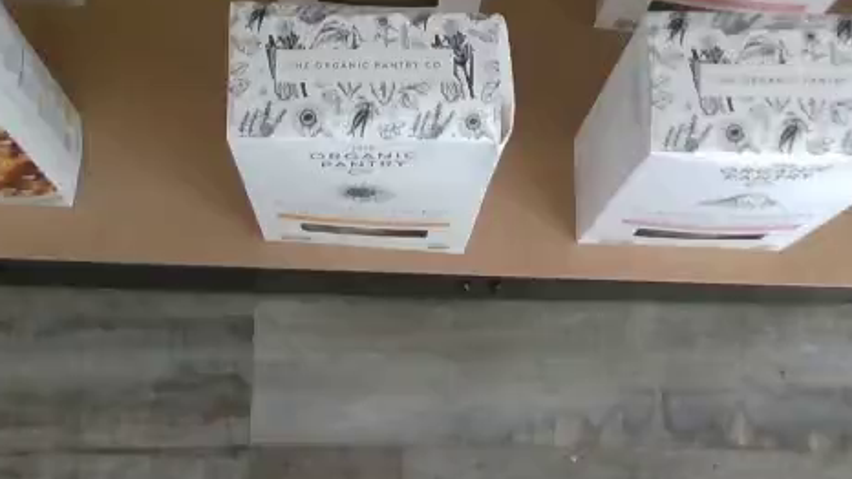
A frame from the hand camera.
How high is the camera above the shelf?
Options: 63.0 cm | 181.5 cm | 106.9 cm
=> 63.0 cm
